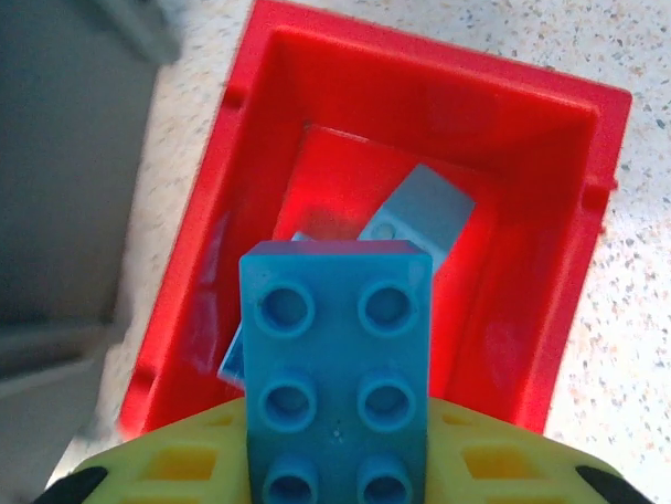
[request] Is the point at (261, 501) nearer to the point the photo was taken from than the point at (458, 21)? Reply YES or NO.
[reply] YES
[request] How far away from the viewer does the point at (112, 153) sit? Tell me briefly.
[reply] Somewhere near 7.3 inches.
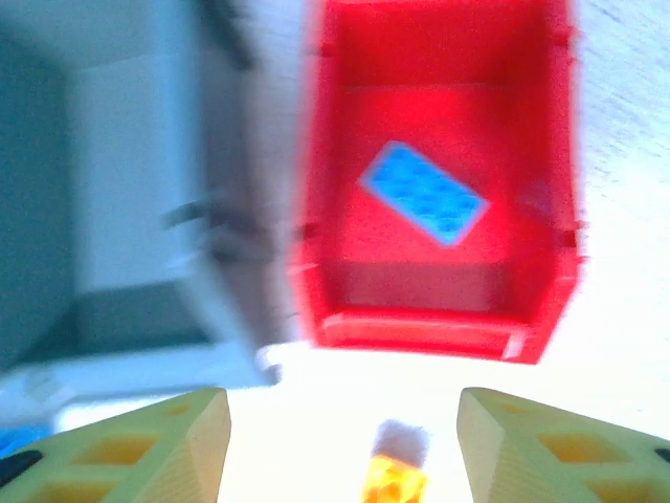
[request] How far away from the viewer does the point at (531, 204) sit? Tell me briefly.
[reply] Somewhere near 8.0 inches.
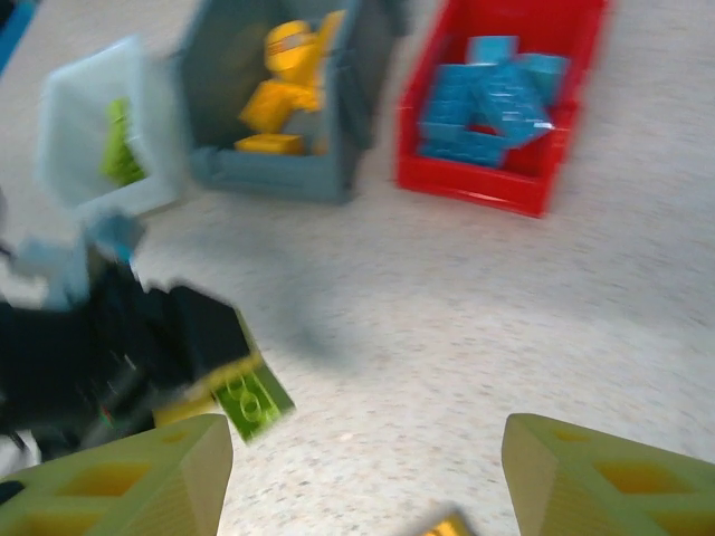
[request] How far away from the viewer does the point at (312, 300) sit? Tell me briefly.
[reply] Somewhere near 14.8 inches.
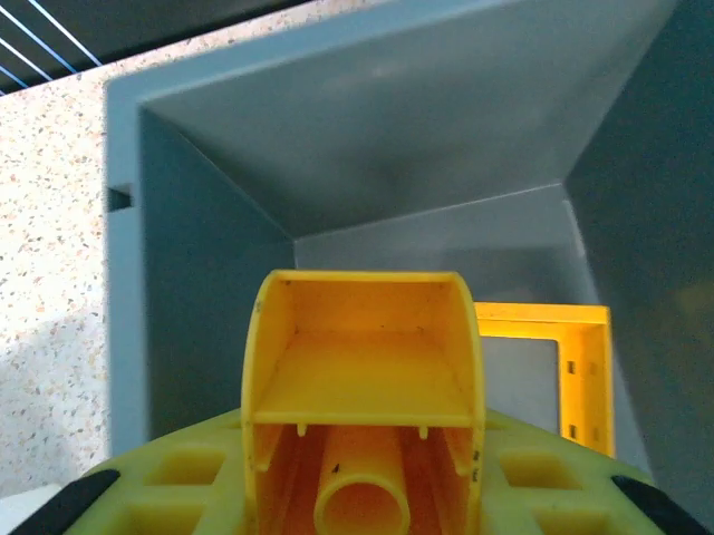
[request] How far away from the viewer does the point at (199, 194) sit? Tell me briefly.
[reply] Somewhere near 5.1 inches.
